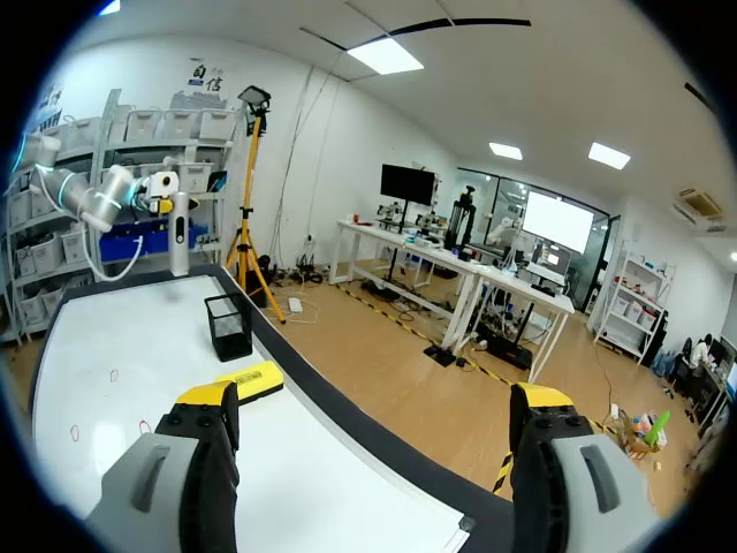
### What distance is the spot at column 411, row 119 from the camera at, in feet? Answer in JSON.
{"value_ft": 11.9}

### Give the depth of the spot at column 380, row 476 relative to the camera. (Unit: feet) Answer in JSON.
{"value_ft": 0.8}

### Which is farther out, the spot at column 261, row 189 or the spot at column 347, row 252? Answer in JSON.
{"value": "spot at column 347, row 252"}

### In this picture, how far from the camera is the spot at column 370, row 409, in feet? Answer in JSON.
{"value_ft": 4.1}

### In this picture, how far from the camera is the spot at column 411, row 272, in feet? Answer in JSON.
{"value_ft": 12.4}

### i need the depth for the spot at column 455, row 210
(Unit: feet) Answer in JSON.
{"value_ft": 12.6}

